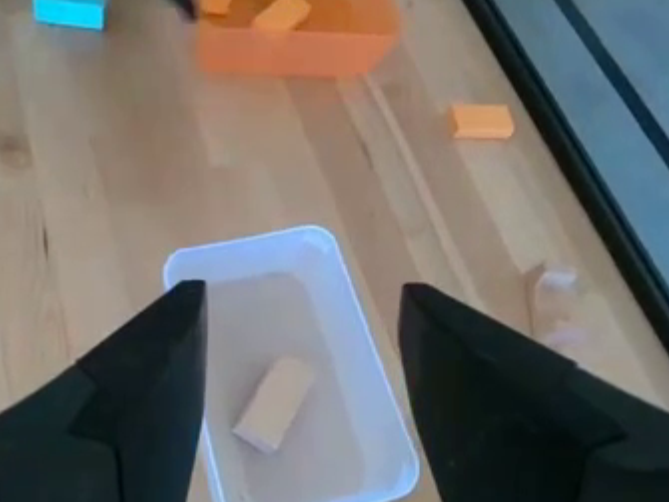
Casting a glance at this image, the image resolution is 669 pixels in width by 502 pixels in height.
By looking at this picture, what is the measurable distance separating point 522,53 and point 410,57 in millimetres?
120

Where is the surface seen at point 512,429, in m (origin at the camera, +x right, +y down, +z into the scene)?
(0.019, 0.019, 0.075)

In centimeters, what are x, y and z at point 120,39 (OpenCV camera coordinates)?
(-20.0, -19.9, 57.0)

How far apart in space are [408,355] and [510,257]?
0.517 m

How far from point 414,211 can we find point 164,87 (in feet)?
0.829

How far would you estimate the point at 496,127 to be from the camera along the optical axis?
2.129 ft

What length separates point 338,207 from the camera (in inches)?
22.33

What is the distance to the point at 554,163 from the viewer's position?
0.667 metres

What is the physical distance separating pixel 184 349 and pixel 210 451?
0.392m

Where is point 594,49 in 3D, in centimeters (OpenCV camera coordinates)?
(89.1, -70.3, 231.3)

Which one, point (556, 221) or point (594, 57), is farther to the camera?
point (594, 57)

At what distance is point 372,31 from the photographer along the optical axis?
63.4cm

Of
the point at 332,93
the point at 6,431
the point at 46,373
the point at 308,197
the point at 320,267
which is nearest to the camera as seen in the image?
the point at 6,431

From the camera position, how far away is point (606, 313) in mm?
607

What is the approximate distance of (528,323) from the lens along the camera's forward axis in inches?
22.77

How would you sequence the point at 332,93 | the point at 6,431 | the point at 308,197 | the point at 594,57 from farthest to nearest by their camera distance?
the point at 594,57 → the point at 332,93 → the point at 308,197 → the point at 6,431

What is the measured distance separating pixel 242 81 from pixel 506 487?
21.95 inches

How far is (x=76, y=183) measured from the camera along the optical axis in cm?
49.8

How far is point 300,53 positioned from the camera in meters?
0.588

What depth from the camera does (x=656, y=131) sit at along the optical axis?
222.0 cm

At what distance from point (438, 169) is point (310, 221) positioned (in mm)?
145

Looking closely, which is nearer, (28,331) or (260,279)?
(28,331)

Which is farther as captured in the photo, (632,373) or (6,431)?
(632,373)
